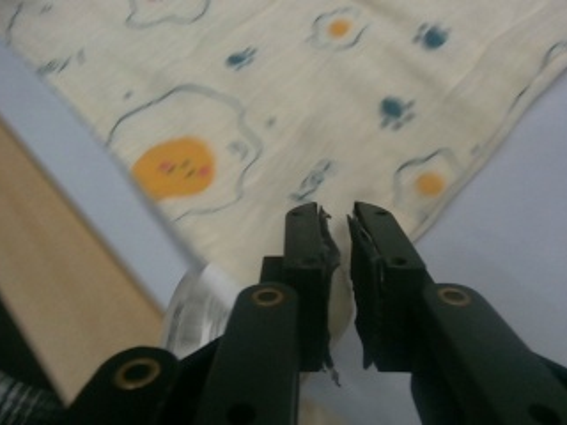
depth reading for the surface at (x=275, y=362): 5 cm.
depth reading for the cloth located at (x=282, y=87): 19 cm.
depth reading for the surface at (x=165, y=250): 17 cm.
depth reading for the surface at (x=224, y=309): 13 cm.
